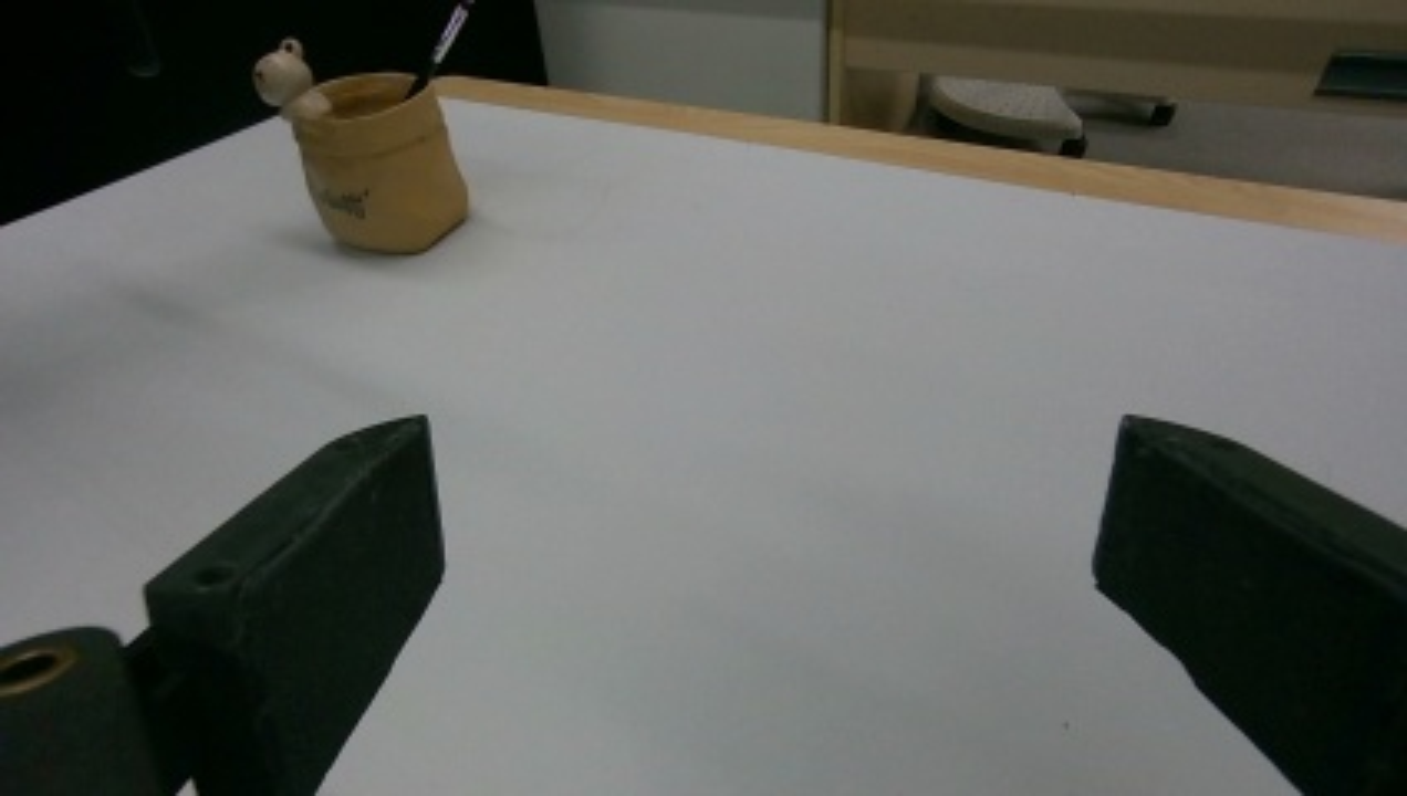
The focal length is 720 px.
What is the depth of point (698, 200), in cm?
42.2
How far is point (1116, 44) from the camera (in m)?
1.223
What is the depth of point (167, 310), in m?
0.376
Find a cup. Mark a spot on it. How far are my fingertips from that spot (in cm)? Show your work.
Where the fingertips would meet: at (759, 439), depth ≈ 11.2 cm
Cup: at (389, 190), depth ≈ 37.4 cm
Forward = object depth - fingertip depth = 37.4 - 11.2 = 26.2 cm
Right of the fingertips ≈ -17.1 cm
Down from the fingertips ≈ -11.4 cm
Straight-line distance = sqrt(forward^2 + right^2 + down^2) = sqrt(26.2^2 + (-17.1)^2 + (-11.4)^2) = 33.3 cm
